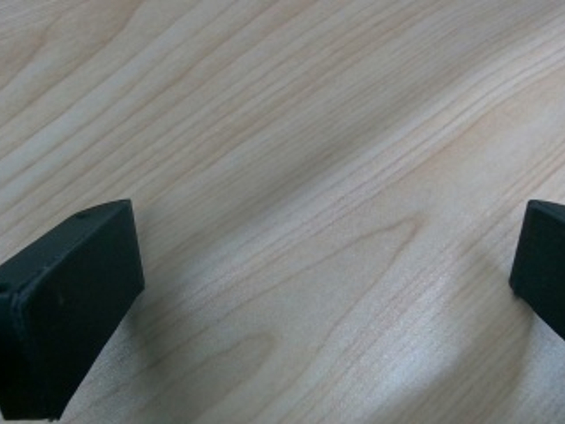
[INFO] the spot at pixel (43, 391) camera distance: 6.3 cm.
[INFO] Euclidean distance the spot at pixel (399, 401) to the spot at pixel (50, 133): 14.9 cm.
[INFO] depth reading for the spot at pixel (50, 133): 14.3 cm.
